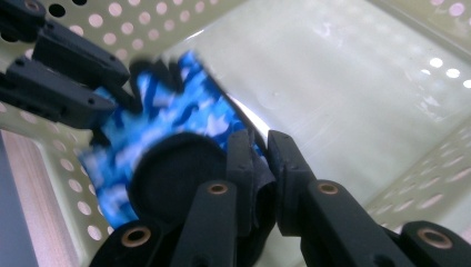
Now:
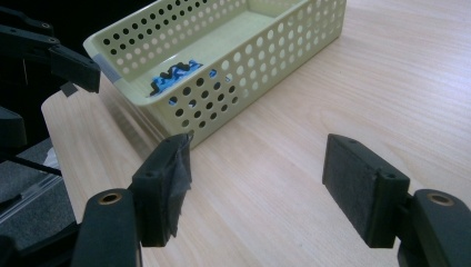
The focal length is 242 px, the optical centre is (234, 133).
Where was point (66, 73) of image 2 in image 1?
moved
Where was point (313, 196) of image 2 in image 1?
out of view
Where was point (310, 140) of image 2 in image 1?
out of view
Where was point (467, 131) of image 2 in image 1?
out of view
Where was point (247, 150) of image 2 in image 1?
out of view
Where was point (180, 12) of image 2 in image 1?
out of view
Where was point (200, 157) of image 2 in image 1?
out of view
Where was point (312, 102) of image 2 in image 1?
out of view
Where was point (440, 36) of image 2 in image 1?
out of view
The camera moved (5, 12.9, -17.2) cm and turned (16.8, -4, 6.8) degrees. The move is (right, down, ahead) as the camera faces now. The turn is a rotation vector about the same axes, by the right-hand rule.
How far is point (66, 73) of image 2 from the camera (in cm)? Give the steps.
Match in image 1: it moved, so can't triangulate
Depth ≈ 19.1 cm
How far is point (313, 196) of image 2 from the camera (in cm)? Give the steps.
Match in image 1: out of view, so can't triangulate
Depth ≈ 20.0 cm
